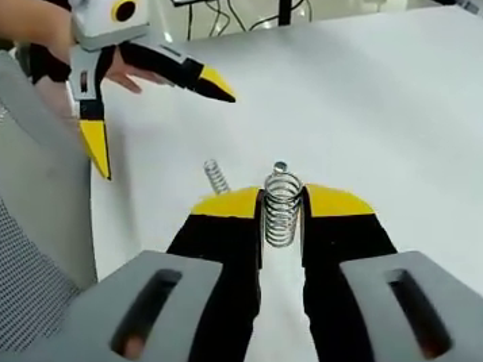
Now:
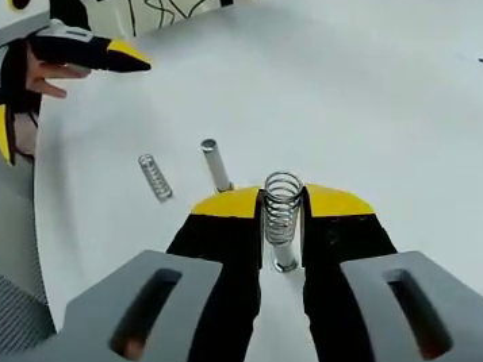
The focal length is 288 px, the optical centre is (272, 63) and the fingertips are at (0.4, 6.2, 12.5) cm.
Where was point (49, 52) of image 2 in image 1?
[138, 58]
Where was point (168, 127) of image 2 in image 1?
[232, 138]
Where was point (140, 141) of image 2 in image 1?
[205, 145]
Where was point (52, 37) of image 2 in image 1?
[145, 47]
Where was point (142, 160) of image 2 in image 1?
[207, 164]
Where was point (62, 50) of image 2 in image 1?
[153, 61]
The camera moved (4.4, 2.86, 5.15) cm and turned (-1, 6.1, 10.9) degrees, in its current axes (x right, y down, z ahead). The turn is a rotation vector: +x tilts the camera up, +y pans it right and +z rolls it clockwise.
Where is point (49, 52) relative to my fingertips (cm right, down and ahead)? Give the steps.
In image 1: (138, 58)
Lens distortion: too large to triangulate
Depth by eye ≈ 22.4 cm
Right of the camera ≈ -22.4 cm
Down from the camera ≈ -1.2 cm
Offset = (right, down, depth) − fingertips = (-22.4, -1.2, 22.4) − (0.4, 6.2, 12.5) = (-22.8, -7.4, 9.9) cm
Between the fingers? no
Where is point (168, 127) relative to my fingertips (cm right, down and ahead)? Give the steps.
In image 1: (232, 138)
Lens distortion: too large to triangulate
Depth by eye ≈ 29.9 cm
Right of the camera ≈ -11.6 cm
Down from the camera ≈ 7.1 cm
Offset = (right, down, depth) − fingertips = (-11.6, 7.1, 29.9) − (0.4, 6.2, 12.5) = (-12.0, 0.9, 17.4) cm
Between the fingers? no
